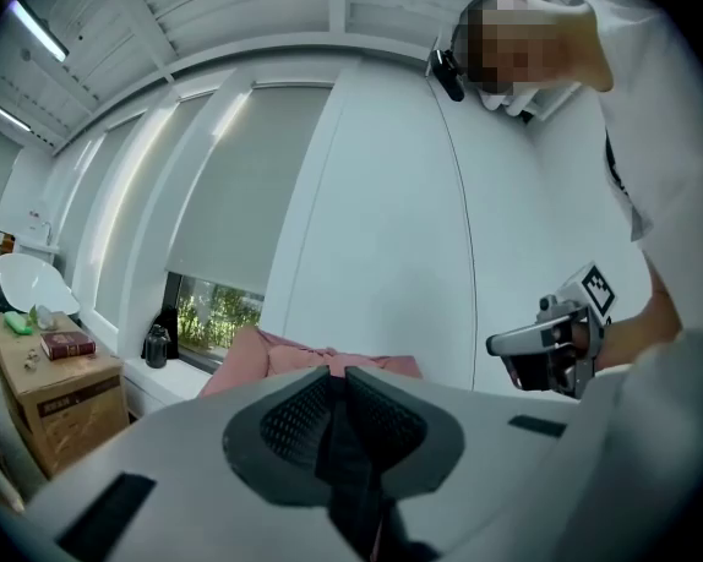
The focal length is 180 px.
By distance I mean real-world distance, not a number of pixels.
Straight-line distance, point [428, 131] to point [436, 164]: 0.241m.
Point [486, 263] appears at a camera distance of 0.740m.
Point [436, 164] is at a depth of 0.778m.
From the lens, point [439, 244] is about 0.736m away.
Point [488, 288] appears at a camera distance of 0.729m.
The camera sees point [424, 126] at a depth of 0.805m.
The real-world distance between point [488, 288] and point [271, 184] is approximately 1.205m.
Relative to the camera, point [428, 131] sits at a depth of 0.802m.
